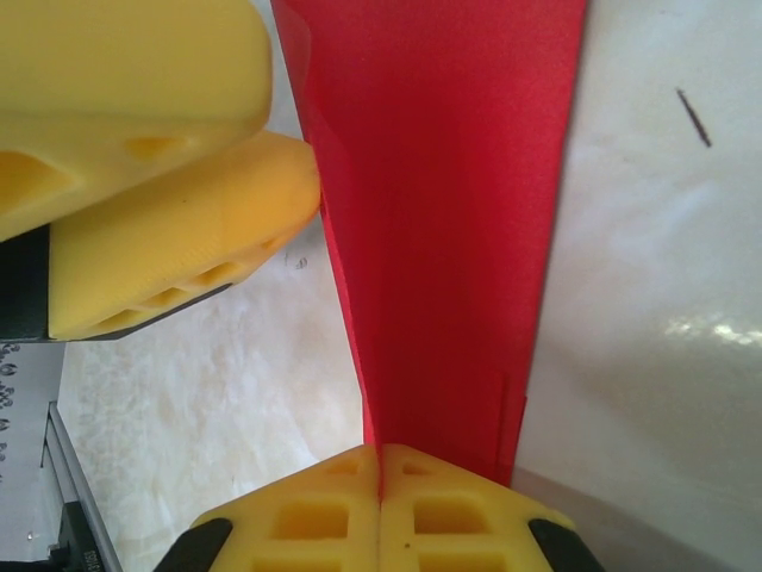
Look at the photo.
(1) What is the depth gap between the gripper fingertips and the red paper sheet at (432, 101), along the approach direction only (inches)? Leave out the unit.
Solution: 1.3
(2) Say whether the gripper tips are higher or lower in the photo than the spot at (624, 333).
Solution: lower
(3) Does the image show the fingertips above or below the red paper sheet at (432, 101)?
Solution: below
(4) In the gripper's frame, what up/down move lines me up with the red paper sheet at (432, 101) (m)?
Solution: up 0.066
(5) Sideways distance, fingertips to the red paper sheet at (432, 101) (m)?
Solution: right 0.010
